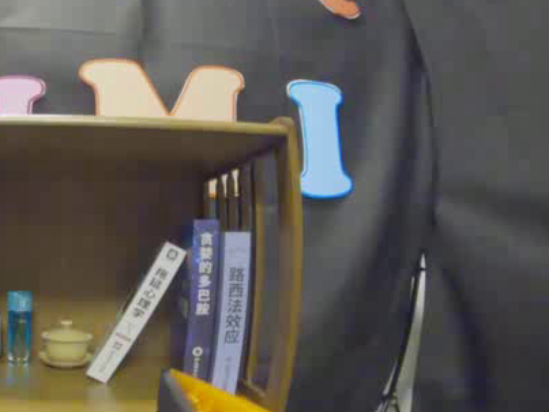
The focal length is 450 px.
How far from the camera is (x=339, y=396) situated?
3.521 feet

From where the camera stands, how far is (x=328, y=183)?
3.443ft

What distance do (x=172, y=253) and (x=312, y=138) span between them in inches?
21.93

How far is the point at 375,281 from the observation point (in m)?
1.109

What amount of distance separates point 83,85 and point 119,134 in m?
0.406

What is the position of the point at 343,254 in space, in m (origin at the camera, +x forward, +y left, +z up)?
(1.048, -0.170, -0.124)

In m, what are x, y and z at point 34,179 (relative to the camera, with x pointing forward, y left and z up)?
(0.696, 0.414, 0.056)

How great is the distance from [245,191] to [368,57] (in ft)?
2.654

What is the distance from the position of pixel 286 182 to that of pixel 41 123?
0.289 metres

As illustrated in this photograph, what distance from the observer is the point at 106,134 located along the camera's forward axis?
479mm

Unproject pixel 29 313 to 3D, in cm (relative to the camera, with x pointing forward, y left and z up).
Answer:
(59.7, 36.7, -19.7)

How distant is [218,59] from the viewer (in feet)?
3.196

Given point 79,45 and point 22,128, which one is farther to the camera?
point 79,45

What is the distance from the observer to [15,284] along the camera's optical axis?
26.07 inches

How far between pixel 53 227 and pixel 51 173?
0.369ft

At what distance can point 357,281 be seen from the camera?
105.8 centimetres

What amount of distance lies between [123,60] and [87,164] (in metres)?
0.358

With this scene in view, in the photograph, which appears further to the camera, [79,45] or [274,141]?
[79,45]

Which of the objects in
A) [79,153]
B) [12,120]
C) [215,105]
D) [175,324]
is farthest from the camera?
[215,105]

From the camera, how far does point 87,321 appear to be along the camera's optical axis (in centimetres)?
71.3

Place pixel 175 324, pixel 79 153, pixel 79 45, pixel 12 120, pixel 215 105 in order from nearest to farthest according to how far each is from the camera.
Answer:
pixel 12 120
pixel 79 153
pixel 175 324
pixel 79 45
pixel 215 105

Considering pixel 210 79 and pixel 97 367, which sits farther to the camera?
pixel 210 79

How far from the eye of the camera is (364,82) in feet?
3.925
